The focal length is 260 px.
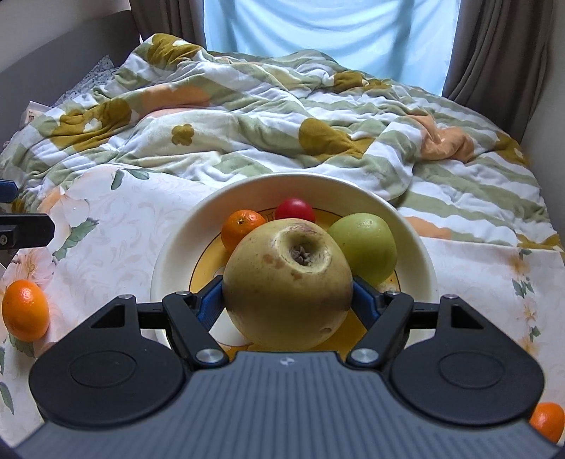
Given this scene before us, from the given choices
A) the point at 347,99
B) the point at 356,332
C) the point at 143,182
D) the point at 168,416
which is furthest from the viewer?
the point at 347,99

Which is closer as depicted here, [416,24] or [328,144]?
[328,144]

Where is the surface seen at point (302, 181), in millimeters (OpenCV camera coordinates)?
(14, -31, 225)

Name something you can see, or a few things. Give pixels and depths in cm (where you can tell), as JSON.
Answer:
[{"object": "mandarin", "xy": [240, 228]}, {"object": "cream bowl", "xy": [177, 247], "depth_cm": 18.2}, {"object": "large yellow apple", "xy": [288, 279], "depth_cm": 10.0}, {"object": "green apple", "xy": [364, 242], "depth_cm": 15.9}, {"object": "small red fruit", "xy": [295, 209], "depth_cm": 20.4}]

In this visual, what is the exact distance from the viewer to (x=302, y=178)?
22.5 centimetres

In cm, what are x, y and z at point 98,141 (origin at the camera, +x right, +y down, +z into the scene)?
(-60.7, -24.6, 67.0)

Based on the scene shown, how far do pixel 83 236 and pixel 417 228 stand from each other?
47.8cm

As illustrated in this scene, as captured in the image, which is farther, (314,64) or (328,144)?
(314,64)

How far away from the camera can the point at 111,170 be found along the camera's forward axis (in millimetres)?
291

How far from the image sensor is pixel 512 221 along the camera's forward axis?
18.05 inches

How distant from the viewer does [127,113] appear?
2.328 feet

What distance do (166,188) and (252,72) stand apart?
630 millimetres

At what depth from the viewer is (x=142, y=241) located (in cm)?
21.9

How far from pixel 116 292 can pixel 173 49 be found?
0.933 m

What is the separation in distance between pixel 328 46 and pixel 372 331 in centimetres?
137.1

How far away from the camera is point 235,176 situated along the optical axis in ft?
1.716

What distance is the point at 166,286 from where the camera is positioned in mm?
162

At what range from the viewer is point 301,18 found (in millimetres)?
1031
